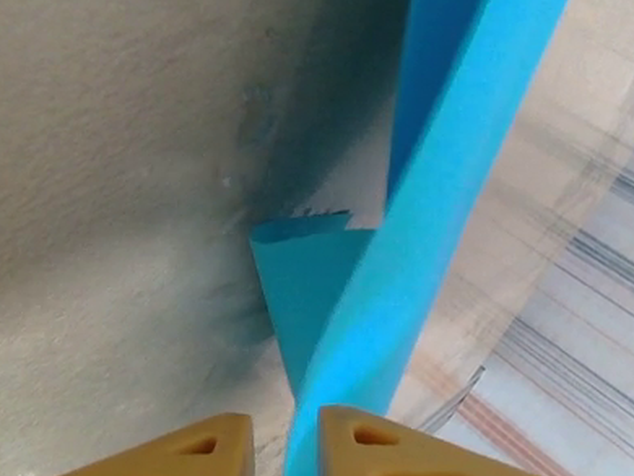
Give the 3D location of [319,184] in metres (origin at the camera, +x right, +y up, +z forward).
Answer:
(0.000, 0.012, 0.144)

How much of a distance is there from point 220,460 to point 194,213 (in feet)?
0.16

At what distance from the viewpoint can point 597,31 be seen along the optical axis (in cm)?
24.6

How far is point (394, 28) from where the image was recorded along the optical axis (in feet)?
0.42

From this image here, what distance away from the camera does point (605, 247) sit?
2.131 feet

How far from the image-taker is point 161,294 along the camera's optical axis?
121 mm

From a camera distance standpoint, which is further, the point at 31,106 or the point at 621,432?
the point at 621,432

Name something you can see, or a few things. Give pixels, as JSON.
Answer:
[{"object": "sheet", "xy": [477, 62]}]

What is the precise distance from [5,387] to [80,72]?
0.06m

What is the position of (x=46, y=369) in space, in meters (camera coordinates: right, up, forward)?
(-0.047, -0.023, 0.107)

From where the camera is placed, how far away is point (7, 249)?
84mm

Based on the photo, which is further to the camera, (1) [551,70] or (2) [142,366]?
(1) [551,70]

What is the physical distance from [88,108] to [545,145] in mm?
253

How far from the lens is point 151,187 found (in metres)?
0.10

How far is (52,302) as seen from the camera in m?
0.10

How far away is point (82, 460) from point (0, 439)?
0.103ft

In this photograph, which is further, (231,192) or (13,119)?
(231,192)

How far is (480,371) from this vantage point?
2.318ft
